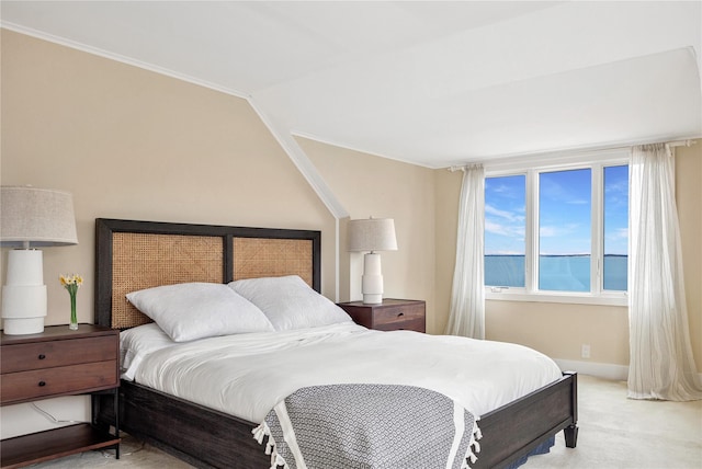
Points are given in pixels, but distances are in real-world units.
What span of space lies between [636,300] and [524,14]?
3030 mm

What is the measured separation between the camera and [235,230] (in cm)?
409

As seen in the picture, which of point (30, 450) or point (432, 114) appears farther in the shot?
point (432, 114)

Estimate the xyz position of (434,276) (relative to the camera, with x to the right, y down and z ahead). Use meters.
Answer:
(0.96, 0.48, 6.27)

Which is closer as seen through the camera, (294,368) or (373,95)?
(294,368)

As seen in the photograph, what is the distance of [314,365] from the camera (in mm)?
2607

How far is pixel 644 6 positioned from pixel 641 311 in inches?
118

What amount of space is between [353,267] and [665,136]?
2885 mm

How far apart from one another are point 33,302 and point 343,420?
1.81 metres

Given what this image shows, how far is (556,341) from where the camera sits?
17.6 ft

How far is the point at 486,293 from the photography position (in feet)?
19.3

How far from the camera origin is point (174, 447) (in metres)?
2.69

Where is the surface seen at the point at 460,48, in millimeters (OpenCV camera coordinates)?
(606, -1033, 3047)

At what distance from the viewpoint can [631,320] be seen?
4.71 meters

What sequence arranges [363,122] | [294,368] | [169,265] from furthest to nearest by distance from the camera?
1. [363,122]
2. [169,265]
3. [294,368]

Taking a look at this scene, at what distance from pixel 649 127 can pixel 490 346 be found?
245cm

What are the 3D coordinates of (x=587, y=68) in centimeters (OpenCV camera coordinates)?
(133, -94, 310)

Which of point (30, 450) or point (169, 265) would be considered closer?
point (30, 450)

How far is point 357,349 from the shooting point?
3.08m

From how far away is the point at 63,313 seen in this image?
3182 mm

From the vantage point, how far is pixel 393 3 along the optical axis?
2.64 meters

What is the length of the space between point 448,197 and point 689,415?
3156 mm

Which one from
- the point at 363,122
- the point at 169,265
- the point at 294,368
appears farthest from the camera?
the point at 363,122
